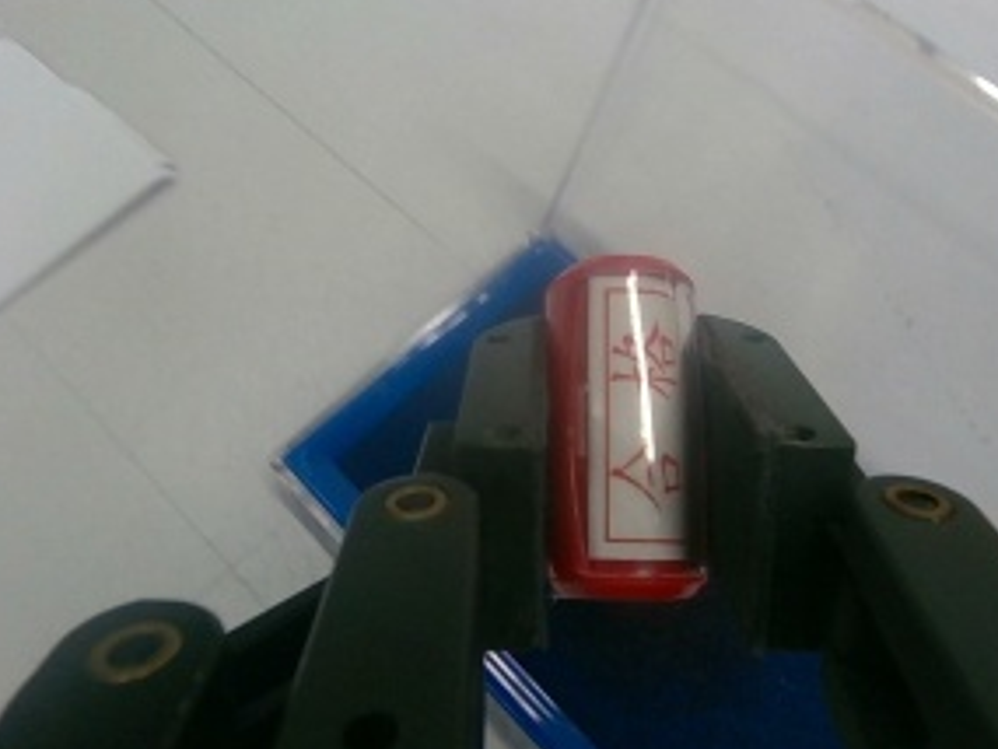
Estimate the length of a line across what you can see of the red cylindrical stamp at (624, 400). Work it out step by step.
Real span ≈ 4.2 cm
Edges: (622, 256), (627, 596)
Span in pixels = √((627 - 622)² + (596 - 256)²) = 340 px
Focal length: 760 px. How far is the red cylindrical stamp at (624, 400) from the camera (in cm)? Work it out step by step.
Distance from the camera = focal length · real span / span in pixels = 760 · 4.2 / 340 = 9.4 cm
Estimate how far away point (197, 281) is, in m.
0.20
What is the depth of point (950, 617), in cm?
5.6
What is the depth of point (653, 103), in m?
0.23
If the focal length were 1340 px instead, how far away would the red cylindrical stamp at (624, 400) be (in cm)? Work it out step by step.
Distance from the camera = focal length · real span / span in pixels = 1340 · 4.2 / 340 = 16.6 cm
